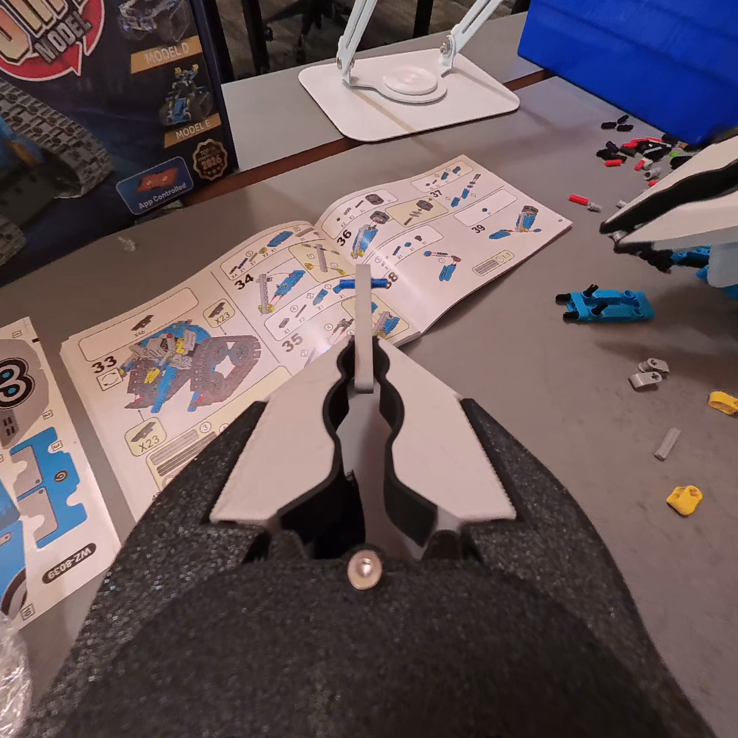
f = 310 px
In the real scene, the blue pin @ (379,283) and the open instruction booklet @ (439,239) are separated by 6.7 centimetres, point to point.
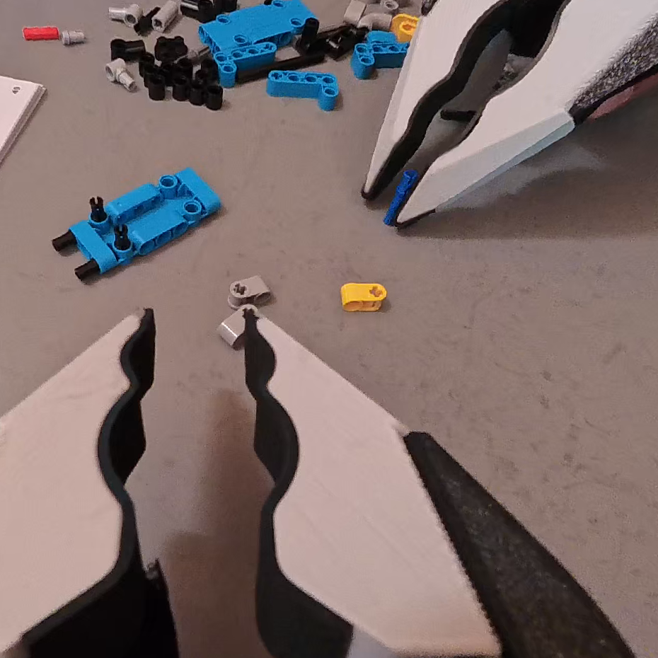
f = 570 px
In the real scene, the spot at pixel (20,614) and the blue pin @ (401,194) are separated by 20.9 centimetres, point to point.
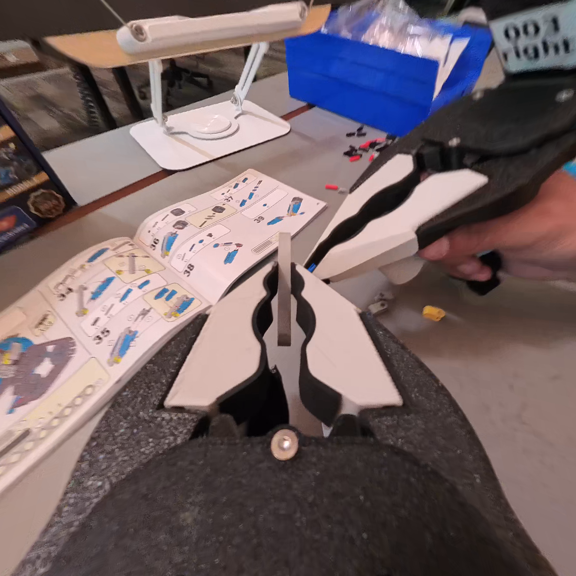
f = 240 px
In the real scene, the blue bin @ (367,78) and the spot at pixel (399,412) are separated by 48.3 centimetres, point to point.
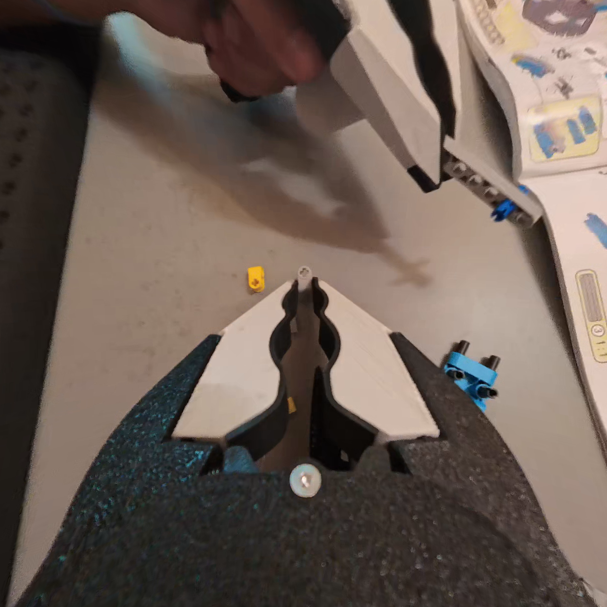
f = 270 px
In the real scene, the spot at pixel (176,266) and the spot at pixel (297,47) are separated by 13.2 centimetres, point to point.
